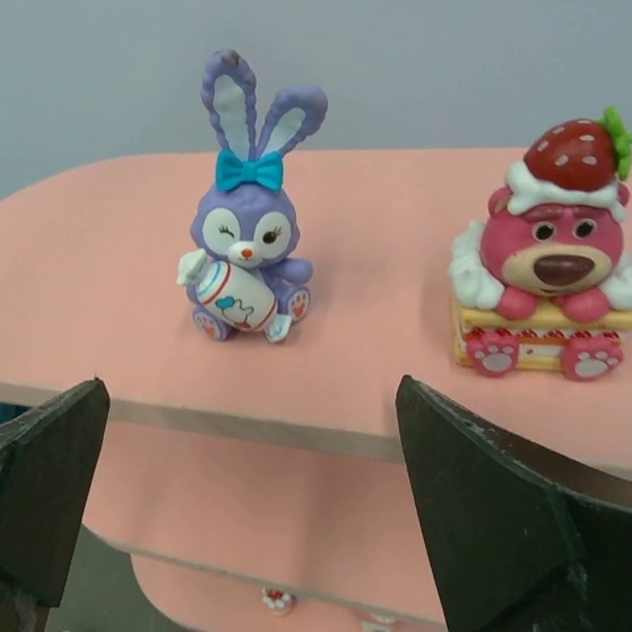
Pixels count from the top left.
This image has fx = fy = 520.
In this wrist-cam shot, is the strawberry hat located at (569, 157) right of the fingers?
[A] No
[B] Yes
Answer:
B
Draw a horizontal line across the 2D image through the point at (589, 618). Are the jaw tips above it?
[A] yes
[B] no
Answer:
A
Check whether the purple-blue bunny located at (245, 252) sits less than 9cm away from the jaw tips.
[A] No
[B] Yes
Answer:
B
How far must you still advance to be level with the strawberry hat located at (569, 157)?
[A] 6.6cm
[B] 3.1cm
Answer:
B
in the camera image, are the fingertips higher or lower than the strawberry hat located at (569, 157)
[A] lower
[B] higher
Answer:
A
